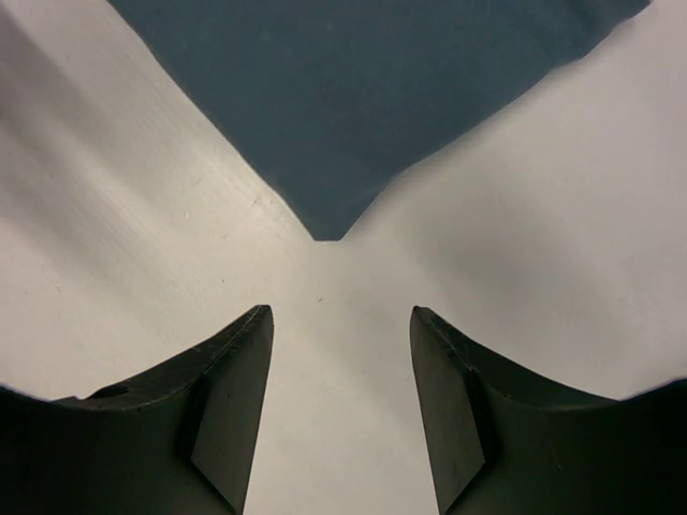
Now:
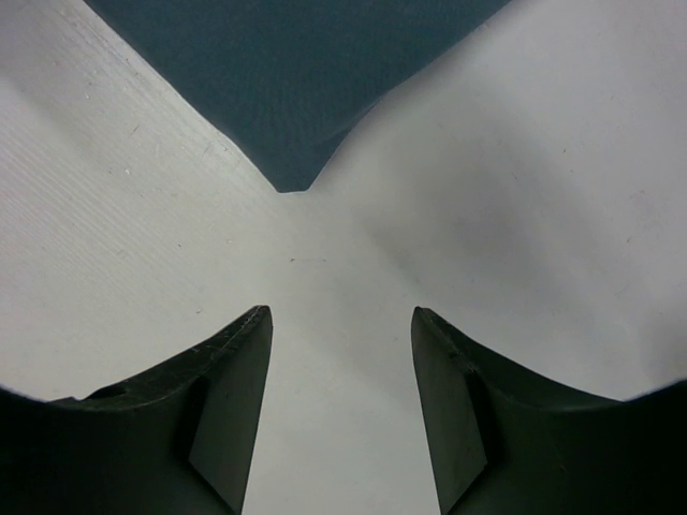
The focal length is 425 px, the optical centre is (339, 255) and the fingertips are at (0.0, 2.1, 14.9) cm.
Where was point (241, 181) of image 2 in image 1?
[282, 229]
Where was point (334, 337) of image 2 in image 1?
[351, 370]
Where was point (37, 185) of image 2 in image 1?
[110, 222]
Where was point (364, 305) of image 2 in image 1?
[381, 342]
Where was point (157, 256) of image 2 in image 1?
[202, 289]
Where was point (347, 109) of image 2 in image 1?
[377, 176]
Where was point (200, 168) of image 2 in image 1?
[248, 216]
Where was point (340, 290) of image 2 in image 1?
[360, 328]
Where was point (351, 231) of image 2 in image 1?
[374, 277]
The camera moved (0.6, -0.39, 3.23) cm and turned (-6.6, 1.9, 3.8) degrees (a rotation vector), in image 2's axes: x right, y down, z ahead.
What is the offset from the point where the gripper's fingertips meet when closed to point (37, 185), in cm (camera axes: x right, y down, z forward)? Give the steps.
In image 1: (110, 222)
Lens distortion: small
Without the rotation = (110, 222) rotated by (6.6, -1.9, -3.8) degrees = (85, 187)
Shift in x = 85 - 37 = 48 px
Pixels from centre = 85 - 339 = -254 px
Depth = (focal length * move right - pixels from centre * move ahead) / shift = (425 * 0.6 - (-254) * 3.23) / 48 = (255 - (-820.42)) / 48 = 1075.42 / 48 = 22.4 cm
Right of the camera ~ -16.2 cm
Down from the camera ~ -3.8 cm
From the fingertips = (right, down, depth) - fingertips = (-16.2, -3.8, 22.4) - (0.0, 2.1, 14.9) = (-16.2, -5.9, 7.5) cm
If I closed now, would that point be between the fingertips? no
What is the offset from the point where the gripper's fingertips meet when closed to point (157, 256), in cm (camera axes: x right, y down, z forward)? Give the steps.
In image 1: (202, 289)
Lens distortion: small
Without the rotation = (202, 289) rotated by (6.6, -1.9, -3.8) degrees = (188, 250)
Shift in x = 188 - 157 = 31 px
Pixels from centre = 188 - 339 = -151 px
Depth = (focal length * move right - pixels from centre * move ahead) / shift = (425 * 0.6 - (-151) * 3.23) / 31 = (255 - (-487.73)) / 31 = 742.73 / 31 = 24.0 cm
Right of the camera = (x - centre x) * depth / focal length = (157 - 339) * 24.0 / 425 = -10.3 cm
Down from the camera = (y - centre y) * depth / focal length = (256 - 255) * 24.0 / 425 = 0.1 cm
From the fingertips = (right, down, depth) - fingertips = (-10.3, 0.1, 24.0) - (0.0, 2.1, 14.9) = (-10.3, -2.0, 9.1) cm
If I closed now, would that point be between the fingertips? no
